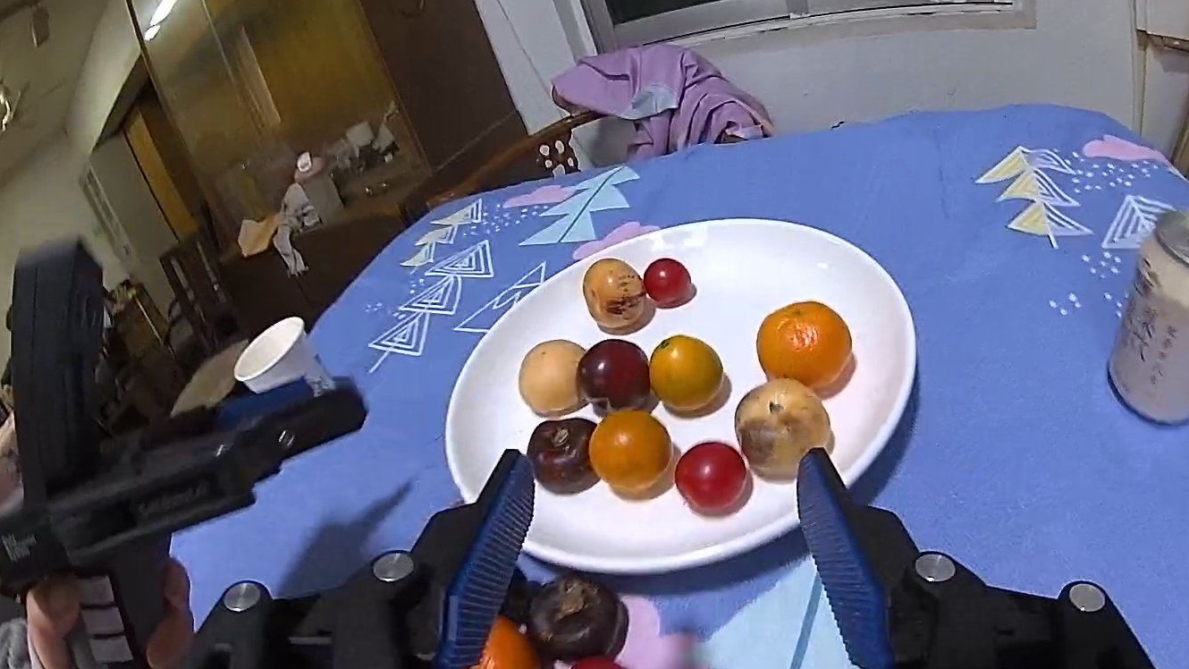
Of the white oval plate and the yellowish fruit at <780, 419>, the one nearer the lens is the yellowish fruit.
Of the red tomato at <711, 475> and the lilac garment at <676, 99>, the one nearer the lens is the red tomato.
The distance from the red tomato at <711, 475> to the yellowish fruit at <780, 419> is 37 mm.
Measured across, the red tomato at <711, 475> comes to 30 mm.
